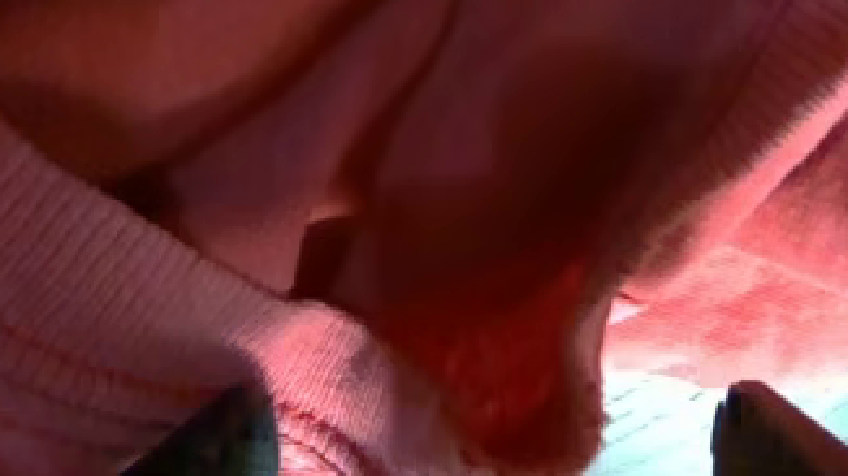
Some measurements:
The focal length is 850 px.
Right now, the cloth at [401, 35] is 2 in from the gripper tips.
